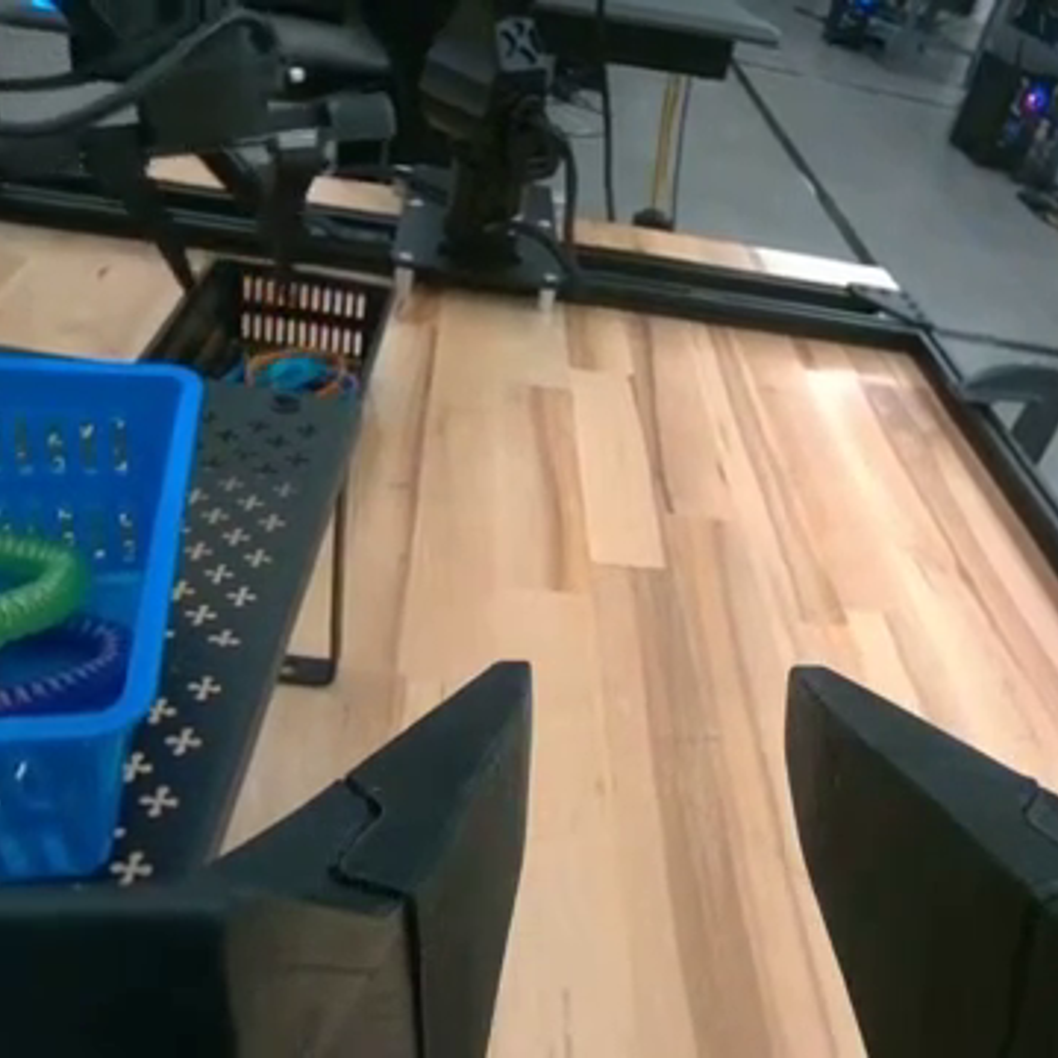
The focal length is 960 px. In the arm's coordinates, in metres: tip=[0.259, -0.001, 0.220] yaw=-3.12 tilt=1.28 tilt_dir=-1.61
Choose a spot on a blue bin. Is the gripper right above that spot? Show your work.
Blue bin: pixel (30, 445)
Going straight down, the gripper lands: below the picture
Offset right in the picture ≈ -0.134 m
Offset up in the picture ≈ 0.118 m
Picture right, in the arm's axes = (cos(yaw), sin(yaw)) = (cos(-3.12), sin(-3.12)) = (-1.000, -0.022)
Picture up, in the arm's axes = (-sin(yaw), cos(yaw)) = (0.022, -1.000)
Move = offset right · picture right + offset up · picture up = -0.134 · (-1.000, -0.022) + 0.118 · (0.022, -1.000) = (0.137, -0.115) m
Goal = tip + move = (0.259, -0.001) + (0.137, -0.115) = (0.396, -0.116) m
Distance to move = √(0.137² + (-0.115)²) = 0.179 m
Lined up (within 0.02 m)? 0.179 ≥ 0.02, so no
